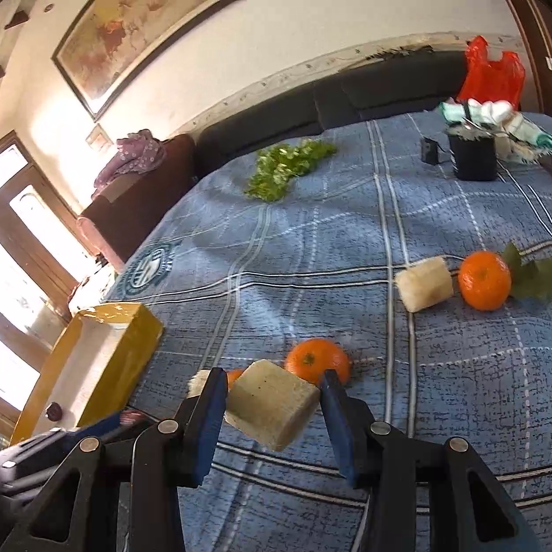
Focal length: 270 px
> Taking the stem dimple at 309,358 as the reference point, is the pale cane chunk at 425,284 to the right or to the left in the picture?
right
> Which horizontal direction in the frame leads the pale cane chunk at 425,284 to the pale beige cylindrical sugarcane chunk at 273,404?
left
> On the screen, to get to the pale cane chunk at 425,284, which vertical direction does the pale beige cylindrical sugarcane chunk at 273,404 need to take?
up
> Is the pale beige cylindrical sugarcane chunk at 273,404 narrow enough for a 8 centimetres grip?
yes
